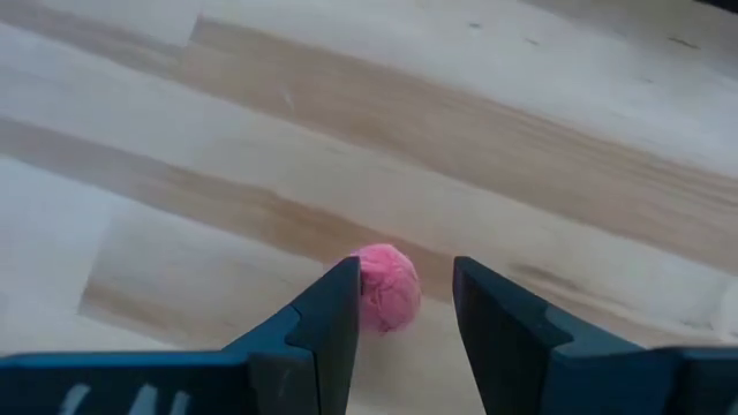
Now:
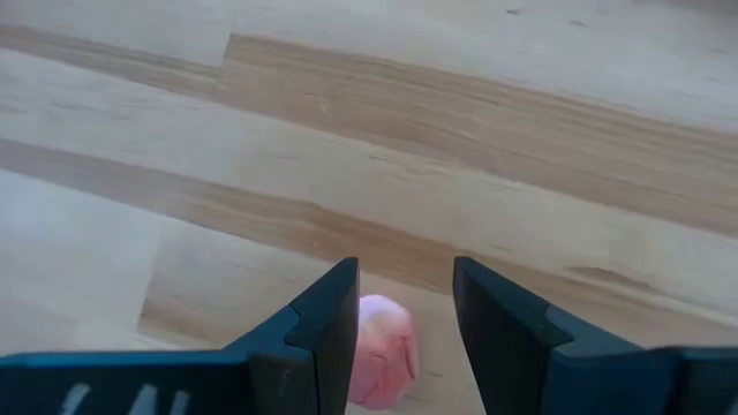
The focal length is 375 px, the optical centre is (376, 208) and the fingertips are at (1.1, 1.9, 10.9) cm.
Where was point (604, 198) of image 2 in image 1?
[543, 204]
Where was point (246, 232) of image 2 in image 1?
[199, 215]
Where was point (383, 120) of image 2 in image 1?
[346, 116]
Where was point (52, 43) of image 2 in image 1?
out of view
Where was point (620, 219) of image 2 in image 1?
[556, 224]
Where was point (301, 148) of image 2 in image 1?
[262, 136]
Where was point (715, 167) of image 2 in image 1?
[639, 183]
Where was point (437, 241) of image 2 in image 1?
[387, 234]
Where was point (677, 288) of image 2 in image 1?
[600, 289]
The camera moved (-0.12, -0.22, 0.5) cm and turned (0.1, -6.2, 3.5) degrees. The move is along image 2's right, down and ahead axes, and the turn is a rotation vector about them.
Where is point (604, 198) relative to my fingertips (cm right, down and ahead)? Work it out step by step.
In image 1: (543, 204)
Lens distortion: small, but the parallax is too slight for a reliable depth
Depth ≈ 12.8 cm
Right of the camera = (x − centre x) × depth ÷ focal length = (604 − 376) × 12.8 ÷ 375 = 7.8 cm
Down from the camera = (y − centre y) × depth ÷ focal length = (198 − 208) × 12.8 ÷ 375 = -0.3 cm
Offset = (right, down, depth) − fingertips = (7.8, -0.3, 12.8) − (1.1, 1.9, 10.9) = (6.7, -2.2, 1.9) cm
Would closing now pinch that exact spot? no
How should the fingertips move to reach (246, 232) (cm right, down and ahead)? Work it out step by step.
In image 1: (199, 215)
Lens distortion: small
With the camera's turn undone = (199, 215) rotated by (-0.1, 6.2, -3.5) degrees = (247, 224)
Shift in y = 224 − 232 = -8 px, too small to triangulate
Depth ≈ 13.3 cm
Right of the camera = (x − centre x) × depth ÷ focal length = (246 − 376) × 13.3 ÷ 375 = -4.6 cm
Down from the camera = (y − centre y) × depth ÷ focal length = (232 − 208) × 13.3 ÷ 375 = 0.9 cm
Offset = (right, down, depth) − fingertips = (-4.6, 0.9, 13.3) − (1.1, 1.9, 10.9) = (-5.7, -1.0, 2.4) cm
Would closing now pinch that exact spot? no
